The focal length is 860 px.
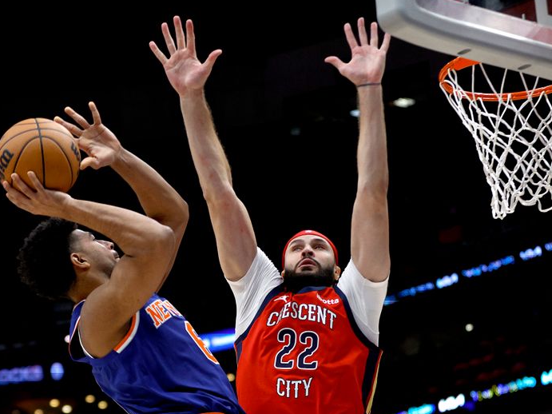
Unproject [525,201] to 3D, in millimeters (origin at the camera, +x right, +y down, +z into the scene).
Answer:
(1158, -24, 4028)

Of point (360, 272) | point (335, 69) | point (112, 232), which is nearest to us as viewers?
point (112, 232)

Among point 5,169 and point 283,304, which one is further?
point 283,304

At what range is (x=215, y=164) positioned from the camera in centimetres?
384

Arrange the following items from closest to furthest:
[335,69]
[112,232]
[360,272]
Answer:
[112,232], [360,272], [335,69]

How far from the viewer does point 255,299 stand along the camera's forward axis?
12.8ft

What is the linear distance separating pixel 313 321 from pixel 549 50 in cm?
145

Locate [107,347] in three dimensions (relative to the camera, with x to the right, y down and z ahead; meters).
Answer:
(-0.56, 0.47, 2.86)

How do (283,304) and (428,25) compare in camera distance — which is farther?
(283,304)

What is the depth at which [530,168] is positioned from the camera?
4.06 metres

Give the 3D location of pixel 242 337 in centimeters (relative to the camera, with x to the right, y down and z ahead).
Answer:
(-15, 58, 385)

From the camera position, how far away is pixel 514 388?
27.3 feet

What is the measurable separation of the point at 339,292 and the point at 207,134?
0.91 meters

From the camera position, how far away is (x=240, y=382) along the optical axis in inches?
146

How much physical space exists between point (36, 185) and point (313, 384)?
4.84ft

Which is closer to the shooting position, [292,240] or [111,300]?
[111,300]

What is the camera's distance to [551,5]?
3.47 metres

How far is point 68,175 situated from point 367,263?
4.67 feet

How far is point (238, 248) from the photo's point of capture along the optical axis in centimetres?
389

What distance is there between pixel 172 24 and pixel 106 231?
6.35m

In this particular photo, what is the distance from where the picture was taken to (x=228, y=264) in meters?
3.90

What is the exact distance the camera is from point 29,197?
2.71 m

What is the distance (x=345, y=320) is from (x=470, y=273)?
5843 mm
